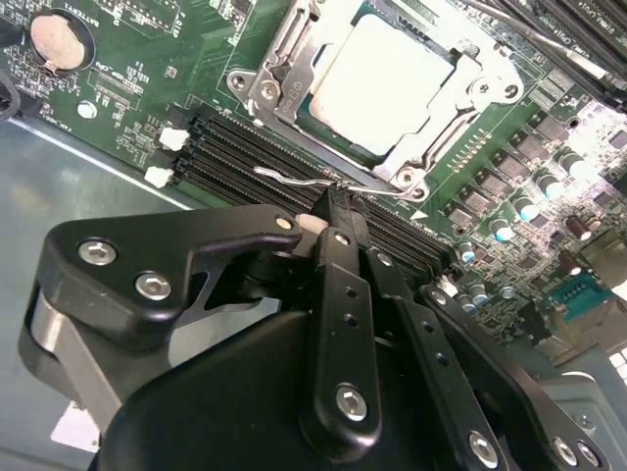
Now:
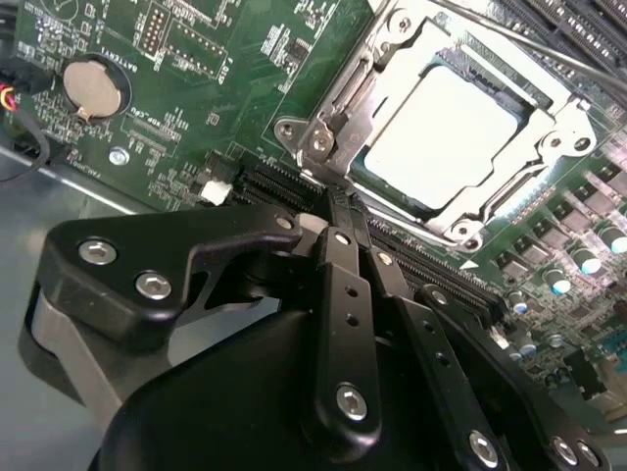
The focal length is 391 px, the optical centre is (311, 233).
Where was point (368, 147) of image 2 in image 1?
[312, 95]
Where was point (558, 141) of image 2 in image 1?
[486, 87]
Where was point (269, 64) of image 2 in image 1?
[218, 17]
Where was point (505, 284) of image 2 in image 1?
[454, 234]
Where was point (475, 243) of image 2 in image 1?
[422, 193]
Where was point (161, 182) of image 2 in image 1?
[127, 135]
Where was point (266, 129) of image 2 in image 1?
[220, 81]
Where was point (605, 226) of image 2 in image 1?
[542, 174]
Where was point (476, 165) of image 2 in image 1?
[413, 112]
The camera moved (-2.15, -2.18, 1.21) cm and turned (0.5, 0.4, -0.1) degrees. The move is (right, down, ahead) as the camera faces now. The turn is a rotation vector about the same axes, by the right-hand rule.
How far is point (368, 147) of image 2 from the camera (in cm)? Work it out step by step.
Same point in image 1: (312, 95)
Lens distortion: small
Corrected for the turn = (312, 95) rotated by (-0.5, -0.4, 0.1) degrees = (310, 99)
Shift in x = 310 - 368 = -58 px
Pixels from centre = 310 - 311 = -1 px
Depth = (focal length * move right - pixels from centre * move ahead) / shift = (391 * (-2.15) - (-1) * 1.21) / (-58) = (-840.65 - (-1.21)) / (-58) = -839.44 / (-58) = 14.5 cm
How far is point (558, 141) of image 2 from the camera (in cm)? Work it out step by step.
Same point in image 1: (486, 87)
Lens distortion: small
Corrected for the turn = (486, 87) rotated by (-0.5, -0.4, 0.1) degrees = (482, 92)
Shift in x = 482 - 558 = -76 px
Pixels from centre = 482 - 311 = 171 px
Depth = (focal length * move right - pixels from centre * move ahead) / shift = (391 * (-2.15) - 171 * 1.21) / (-76) = (-840.65 - 206.91) / (-76) = -1047.56 / (-76) = 13.8 cm
